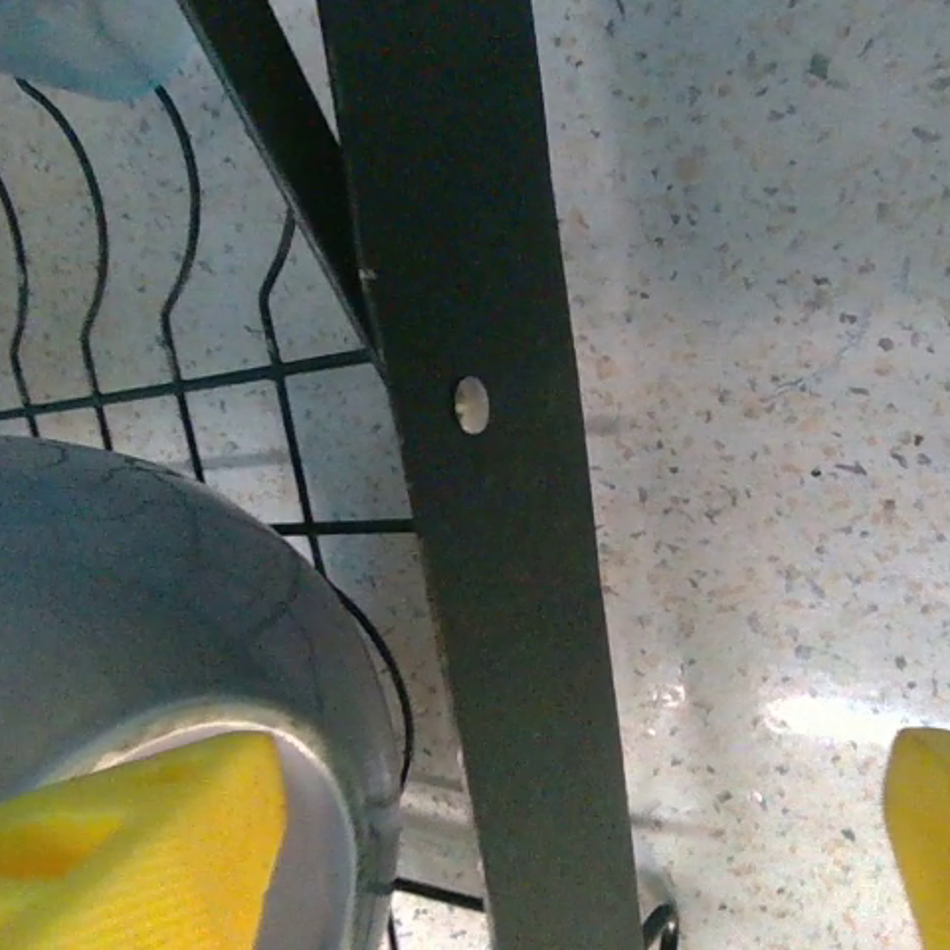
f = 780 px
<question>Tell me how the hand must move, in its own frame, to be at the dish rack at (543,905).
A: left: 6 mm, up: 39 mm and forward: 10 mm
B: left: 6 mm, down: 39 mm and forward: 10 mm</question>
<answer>B</answer>
